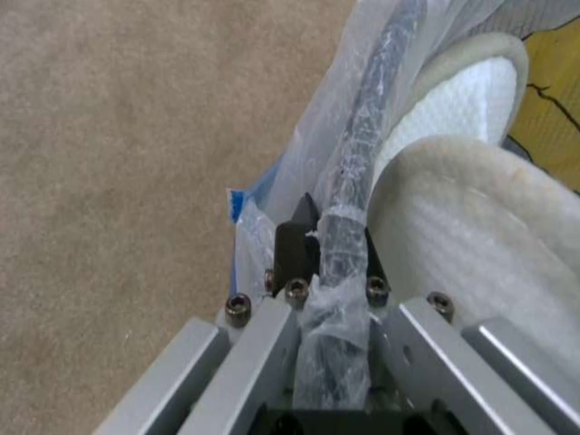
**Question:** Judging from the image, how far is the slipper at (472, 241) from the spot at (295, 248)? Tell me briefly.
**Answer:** 7.8 cm or so.

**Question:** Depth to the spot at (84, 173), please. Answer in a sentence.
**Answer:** The camera is 35.0 cm from the spot at (84, 173).

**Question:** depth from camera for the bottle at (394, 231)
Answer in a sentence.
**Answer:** I don't see the bottle anywhere in the frame.

